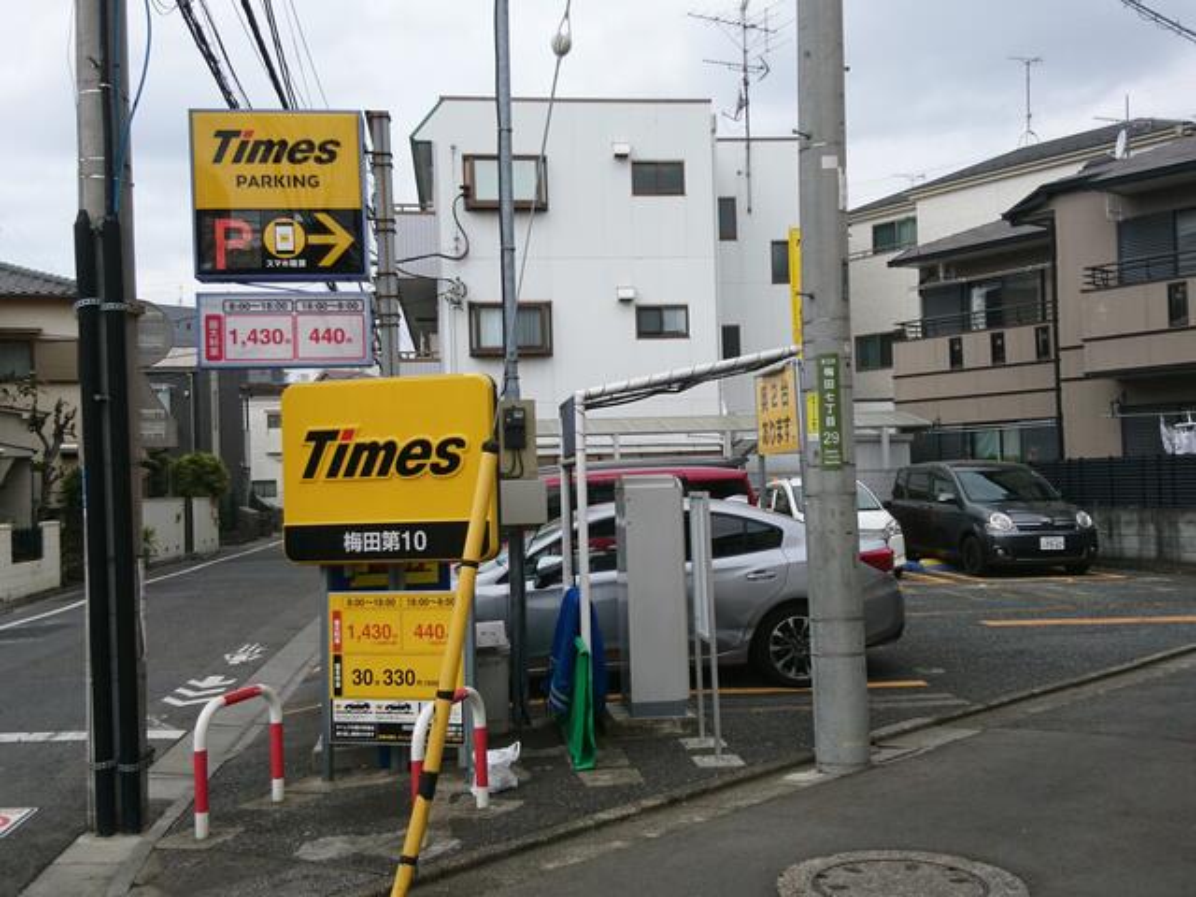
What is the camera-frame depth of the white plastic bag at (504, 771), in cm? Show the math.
Edges: (520, 743), (491, 794)
Physical size parallel to the image plane ≈ 32.5 cm
Apparent size = sqrt((520 - 491)^2 + (794 - 743)^2) = 59 px
Focal length ≈ 1180 px
Depth = focal length * physical size / apparent size = 1180 * 32.5 / 59 = 650.0 cm
